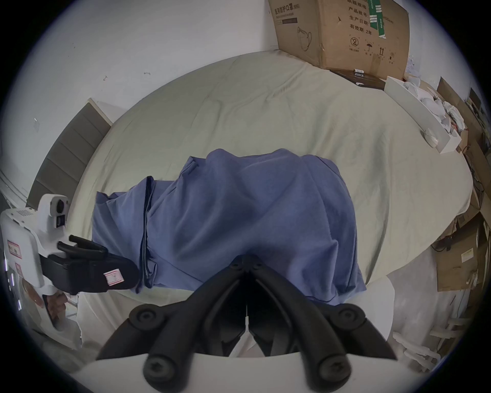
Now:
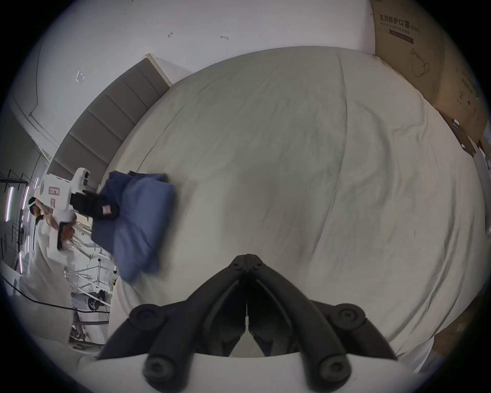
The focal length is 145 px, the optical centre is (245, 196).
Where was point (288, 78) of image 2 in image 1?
[176, 101]
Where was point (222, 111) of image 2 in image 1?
[133, 141]
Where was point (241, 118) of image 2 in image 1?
[140, 143]
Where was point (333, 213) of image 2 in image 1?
[167, 178]
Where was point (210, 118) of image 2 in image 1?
[126, 148]
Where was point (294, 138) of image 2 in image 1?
[160, 144]
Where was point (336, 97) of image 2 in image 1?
[198, 104]
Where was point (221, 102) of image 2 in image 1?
[134, 134]
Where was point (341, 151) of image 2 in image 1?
[182, 140]
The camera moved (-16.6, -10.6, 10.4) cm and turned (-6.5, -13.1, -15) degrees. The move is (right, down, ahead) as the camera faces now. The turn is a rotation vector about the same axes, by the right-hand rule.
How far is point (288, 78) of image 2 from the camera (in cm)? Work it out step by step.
Match in image 1: (176, 101)
Lens distortion: too large to triangulate
Estimated depth ≈ 29.8 cm
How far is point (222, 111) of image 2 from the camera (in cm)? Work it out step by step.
Match in image 1: (133, 141)
Lens distortion: too large to triangulate
Estimated depth ≈ 30.6 cm
